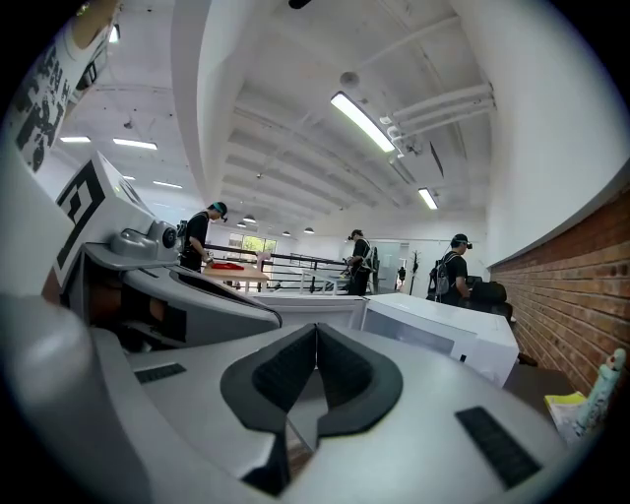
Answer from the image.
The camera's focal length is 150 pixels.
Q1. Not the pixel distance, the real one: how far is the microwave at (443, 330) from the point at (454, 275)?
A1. 5.1 ft.

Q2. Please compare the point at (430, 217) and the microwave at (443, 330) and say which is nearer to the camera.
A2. The microwave at (443, 330).

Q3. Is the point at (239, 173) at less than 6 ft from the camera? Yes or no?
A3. No.

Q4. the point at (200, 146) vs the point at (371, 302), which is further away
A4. The point at (200, 146).

